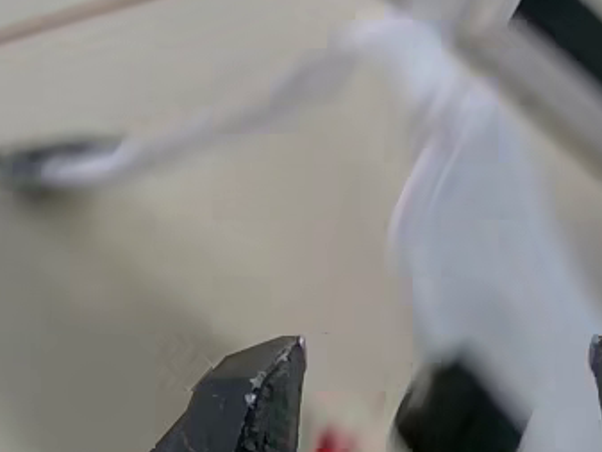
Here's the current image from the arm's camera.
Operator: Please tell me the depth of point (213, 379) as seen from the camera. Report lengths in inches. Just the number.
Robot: 3.2
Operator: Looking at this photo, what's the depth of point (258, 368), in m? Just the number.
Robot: 0.082
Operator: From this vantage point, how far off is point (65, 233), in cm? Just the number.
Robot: 16.0
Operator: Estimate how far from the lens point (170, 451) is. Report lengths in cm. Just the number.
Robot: 7.0
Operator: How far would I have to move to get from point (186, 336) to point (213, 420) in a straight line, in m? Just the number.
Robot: 0.080
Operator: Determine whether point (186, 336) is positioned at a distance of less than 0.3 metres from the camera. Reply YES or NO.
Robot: YES
